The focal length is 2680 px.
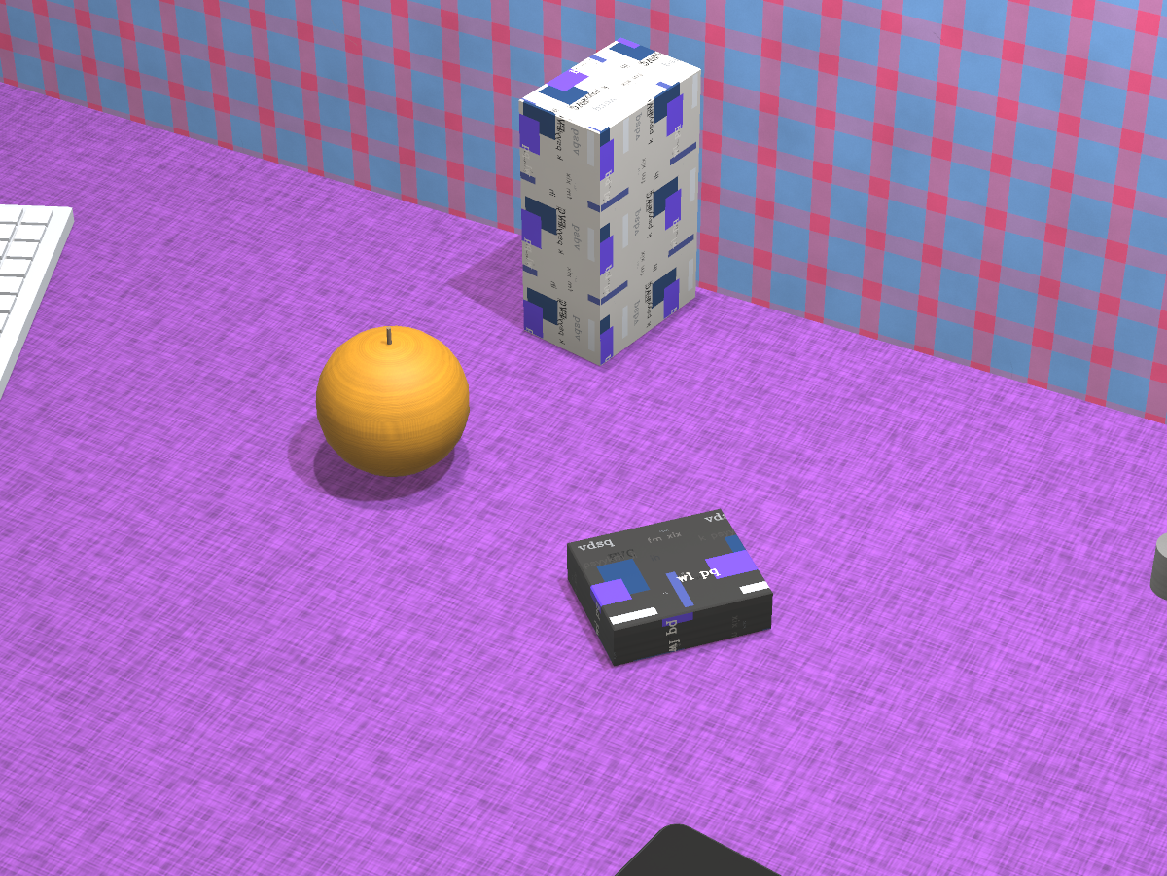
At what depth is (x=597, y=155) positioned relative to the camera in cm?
147.2

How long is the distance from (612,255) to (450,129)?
0.390 metres

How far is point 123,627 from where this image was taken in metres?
1.380

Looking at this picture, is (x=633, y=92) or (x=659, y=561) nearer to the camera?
(x=659, y=561)

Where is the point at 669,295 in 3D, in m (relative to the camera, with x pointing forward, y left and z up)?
(1.589, -0.051, 0.084)

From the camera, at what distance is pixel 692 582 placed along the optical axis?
1.366m

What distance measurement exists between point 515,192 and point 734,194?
0.175 meters

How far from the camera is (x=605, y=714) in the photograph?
4.350 ft

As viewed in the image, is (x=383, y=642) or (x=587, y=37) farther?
(x=587, y=37)

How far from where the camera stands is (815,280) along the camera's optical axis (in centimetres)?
179.5

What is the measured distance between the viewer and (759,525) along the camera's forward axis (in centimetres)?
144.3

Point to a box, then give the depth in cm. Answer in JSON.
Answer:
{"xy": [609, 199], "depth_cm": 149.6}

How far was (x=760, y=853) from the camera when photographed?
49.26 inches

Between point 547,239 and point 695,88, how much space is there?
0.396 ft

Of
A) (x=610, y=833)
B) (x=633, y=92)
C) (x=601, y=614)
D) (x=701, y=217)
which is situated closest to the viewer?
(x=610, y=833)

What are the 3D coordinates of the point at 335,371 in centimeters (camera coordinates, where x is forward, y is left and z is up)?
(144.3, 13.3, 3.6)

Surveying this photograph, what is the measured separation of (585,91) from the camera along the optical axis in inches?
58.99

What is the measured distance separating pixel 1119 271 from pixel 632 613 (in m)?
0.490
